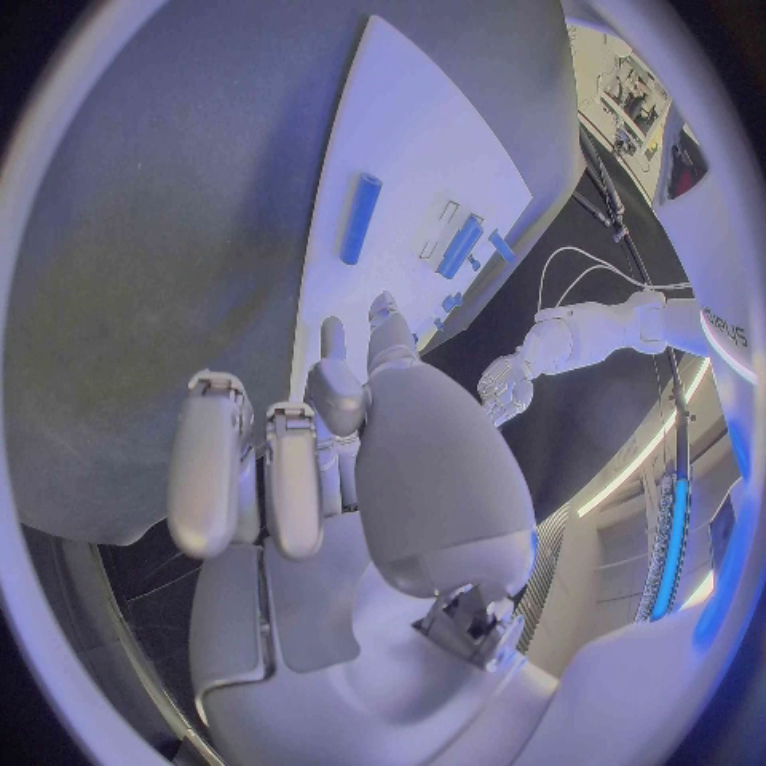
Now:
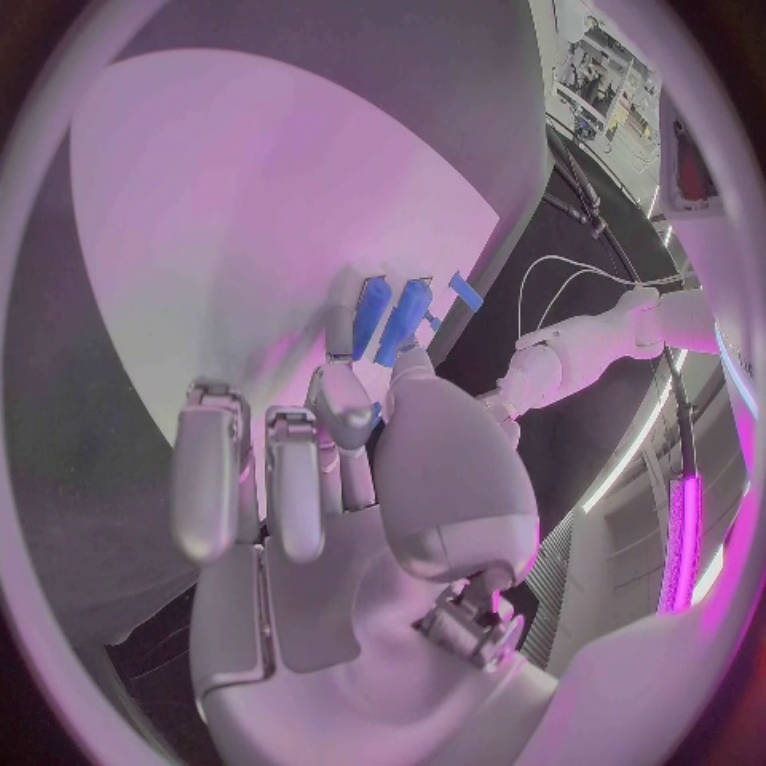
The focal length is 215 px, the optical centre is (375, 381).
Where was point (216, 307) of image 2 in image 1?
[382, 172]
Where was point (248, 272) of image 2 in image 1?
[402, 163]
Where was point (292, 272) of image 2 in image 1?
[418, 176]
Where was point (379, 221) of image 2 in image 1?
[462, 167]
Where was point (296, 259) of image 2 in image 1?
[422, 169]
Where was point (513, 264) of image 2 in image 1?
[540, 248]
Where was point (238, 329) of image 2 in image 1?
[384, 194]
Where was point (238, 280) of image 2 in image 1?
[397, 164]
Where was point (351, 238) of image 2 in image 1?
[447, 171]
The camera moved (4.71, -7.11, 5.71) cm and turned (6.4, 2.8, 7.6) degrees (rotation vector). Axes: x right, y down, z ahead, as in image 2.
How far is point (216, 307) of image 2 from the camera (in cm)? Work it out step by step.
Match in image 1: (382, 172)
Lens distortion: too large to triangulate
Depth ≈ 6.8 cm
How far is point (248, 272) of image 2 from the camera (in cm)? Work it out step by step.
Match in image 1: (402, 163)
Lens distortion: too large to triangulate
Depth ≈ 7.2 cm
